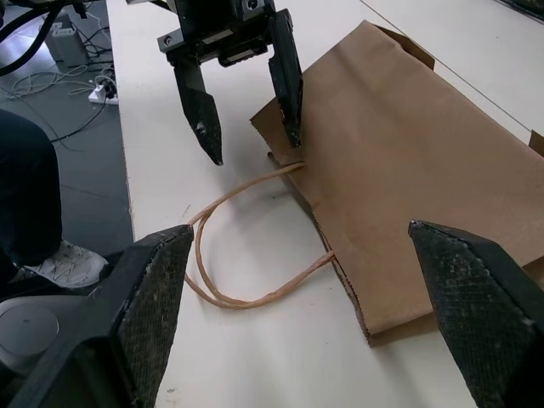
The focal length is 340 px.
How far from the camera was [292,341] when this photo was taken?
8.02 inches

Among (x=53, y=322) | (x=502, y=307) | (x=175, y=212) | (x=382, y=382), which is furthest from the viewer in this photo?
(x=53, y=322)

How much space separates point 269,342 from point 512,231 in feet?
0.465

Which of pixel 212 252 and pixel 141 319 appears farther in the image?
pixel 212 252

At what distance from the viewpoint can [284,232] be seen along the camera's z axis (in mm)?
249

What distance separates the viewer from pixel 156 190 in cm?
28.1

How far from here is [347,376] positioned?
191 mm

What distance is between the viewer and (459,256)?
78mm

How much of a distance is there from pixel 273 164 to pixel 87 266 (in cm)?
76.6

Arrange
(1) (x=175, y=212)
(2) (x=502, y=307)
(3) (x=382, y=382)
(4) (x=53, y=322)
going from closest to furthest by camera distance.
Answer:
1. (2) (x=502, y=307)
2. (3) (x=382, y=382)
3. (1) (x=175, y=212)
4. (4) (x=53, y=322)

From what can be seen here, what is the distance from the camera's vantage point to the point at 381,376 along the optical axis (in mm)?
190

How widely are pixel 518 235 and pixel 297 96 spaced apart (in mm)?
138

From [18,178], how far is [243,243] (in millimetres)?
595

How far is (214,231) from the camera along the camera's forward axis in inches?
9.94

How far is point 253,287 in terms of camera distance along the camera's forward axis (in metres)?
0.225

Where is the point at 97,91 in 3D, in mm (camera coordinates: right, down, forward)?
(-763, -504, 1487)

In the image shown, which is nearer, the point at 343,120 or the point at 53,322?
the point at 343,120

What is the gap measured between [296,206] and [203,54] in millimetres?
128

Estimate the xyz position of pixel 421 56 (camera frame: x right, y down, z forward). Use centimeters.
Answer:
(10.7, -10.3, 23.2)

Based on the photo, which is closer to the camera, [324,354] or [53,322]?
[324,354]

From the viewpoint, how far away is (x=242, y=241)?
0.807 ft

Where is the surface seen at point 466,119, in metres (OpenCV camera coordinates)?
(0.111, -0.048, 0.187)

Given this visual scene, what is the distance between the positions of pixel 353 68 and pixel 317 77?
29 mm
